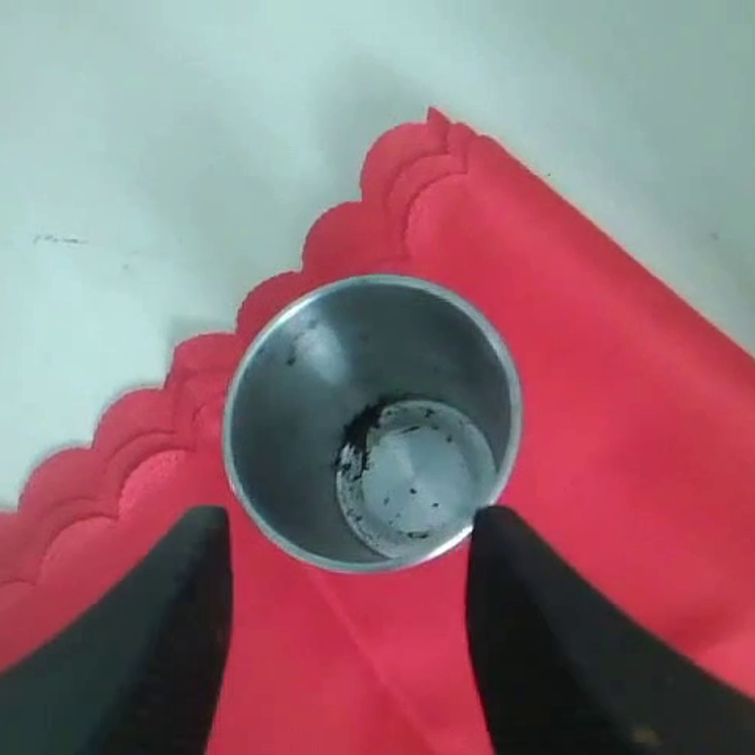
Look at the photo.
The remaining forward travel before the fingers are even with the fabric seen at 686,483 is 4.1 in.
To bring the tool in line with the fabric seen at 686,483, nudge it right.
